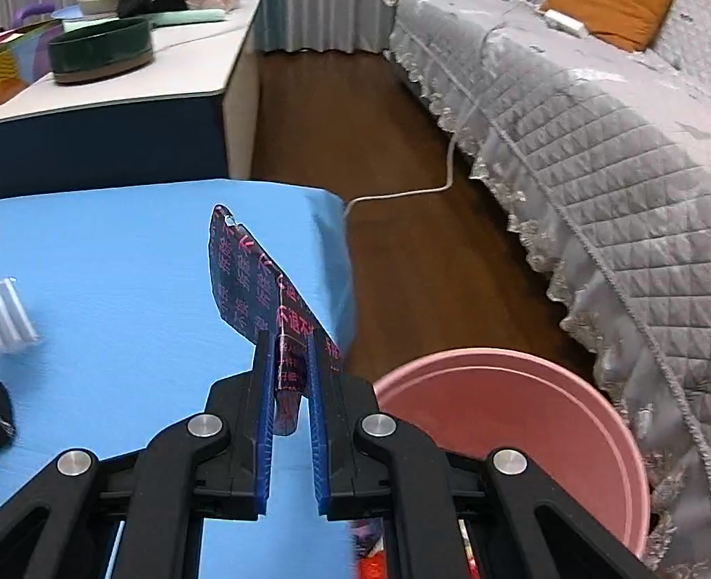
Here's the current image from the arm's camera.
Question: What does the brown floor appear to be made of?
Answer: Wood or wood-look flooring

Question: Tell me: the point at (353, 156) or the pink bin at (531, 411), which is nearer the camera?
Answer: The pink bin at (531, 411)

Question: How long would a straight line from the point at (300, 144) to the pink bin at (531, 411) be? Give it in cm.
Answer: Approximately 105 centimetres

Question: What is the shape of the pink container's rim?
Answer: Round

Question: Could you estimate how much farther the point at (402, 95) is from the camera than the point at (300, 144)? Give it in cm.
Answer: Approximately 37 centimetres

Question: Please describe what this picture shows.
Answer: A black gripper with blue-lined fingers holds a dark, patterned wrapper near a table with a blue covering, with a pink container and a grey quilted sofa to the right.

